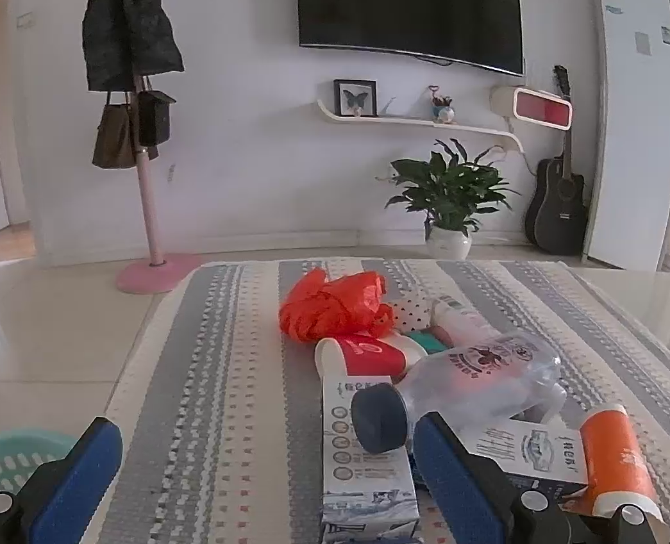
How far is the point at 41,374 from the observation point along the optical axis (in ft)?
2.806

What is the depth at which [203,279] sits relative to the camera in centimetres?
51.4

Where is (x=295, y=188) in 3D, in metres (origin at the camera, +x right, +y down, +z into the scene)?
(-0.161, -0.359, 1.669)

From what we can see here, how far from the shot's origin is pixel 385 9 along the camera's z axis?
53.91 inches

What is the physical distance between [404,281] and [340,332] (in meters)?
0.218

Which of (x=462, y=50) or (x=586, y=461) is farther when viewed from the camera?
(x=462, y=50)

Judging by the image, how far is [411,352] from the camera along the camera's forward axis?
12.38 inches

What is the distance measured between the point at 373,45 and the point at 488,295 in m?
1.326

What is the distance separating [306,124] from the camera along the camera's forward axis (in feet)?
5.159

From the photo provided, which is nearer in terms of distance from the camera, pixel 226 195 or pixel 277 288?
pixel 277 288

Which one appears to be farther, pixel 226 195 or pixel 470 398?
pixel 226 195

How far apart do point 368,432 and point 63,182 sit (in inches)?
70.64

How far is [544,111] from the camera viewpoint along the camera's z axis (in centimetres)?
161.1

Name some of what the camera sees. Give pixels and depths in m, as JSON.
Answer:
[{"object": "striped mat", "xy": [204, 403], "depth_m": 0.296}]

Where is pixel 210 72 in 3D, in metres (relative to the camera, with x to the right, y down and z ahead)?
(-0.470, -0.835, 1.413)

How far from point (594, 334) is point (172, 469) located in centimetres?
49.8

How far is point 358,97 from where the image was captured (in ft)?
5.107

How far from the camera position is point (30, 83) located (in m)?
1.208
